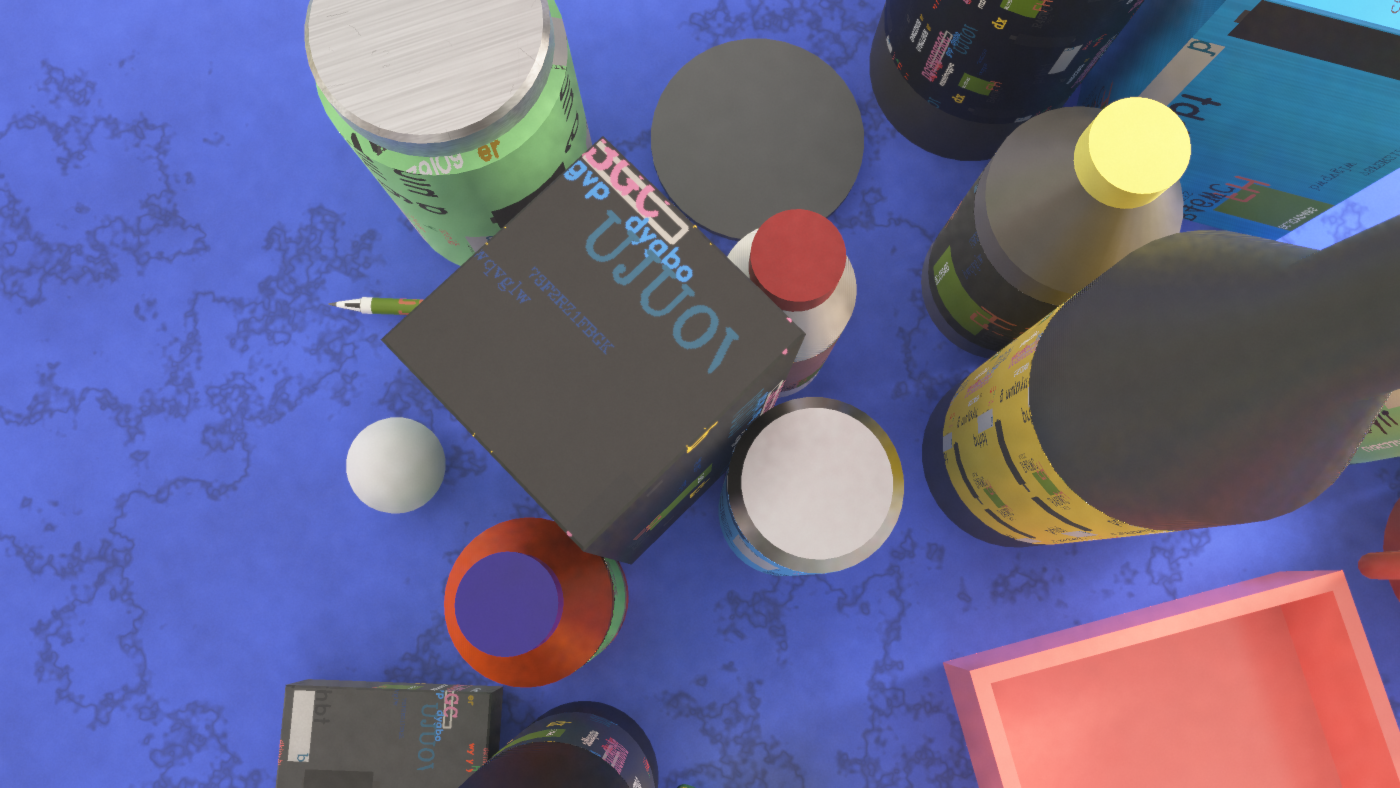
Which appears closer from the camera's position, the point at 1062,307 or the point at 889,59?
the point at 1062,307

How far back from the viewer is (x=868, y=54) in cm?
49.2

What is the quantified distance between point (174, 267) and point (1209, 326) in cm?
41.3

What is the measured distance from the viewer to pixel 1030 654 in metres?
0.405

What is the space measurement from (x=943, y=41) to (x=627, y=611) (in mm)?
253

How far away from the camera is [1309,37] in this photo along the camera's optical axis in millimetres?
334

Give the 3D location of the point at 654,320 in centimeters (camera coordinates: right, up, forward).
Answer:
(-1.1, 1.8, 26.7)

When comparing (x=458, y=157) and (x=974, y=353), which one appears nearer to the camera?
(x=458, y=157)

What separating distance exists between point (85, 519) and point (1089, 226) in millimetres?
407

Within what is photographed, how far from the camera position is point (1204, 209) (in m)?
0.464

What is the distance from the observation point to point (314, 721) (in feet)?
1.368

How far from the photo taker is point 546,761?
0.997 ft

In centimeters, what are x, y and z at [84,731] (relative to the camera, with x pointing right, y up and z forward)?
(-24.7, -13.6, 44.1)

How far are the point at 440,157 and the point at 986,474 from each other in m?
0.209

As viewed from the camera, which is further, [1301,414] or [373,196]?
[373,196]

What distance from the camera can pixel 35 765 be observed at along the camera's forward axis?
439 millimetres

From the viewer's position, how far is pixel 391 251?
0.476 metres
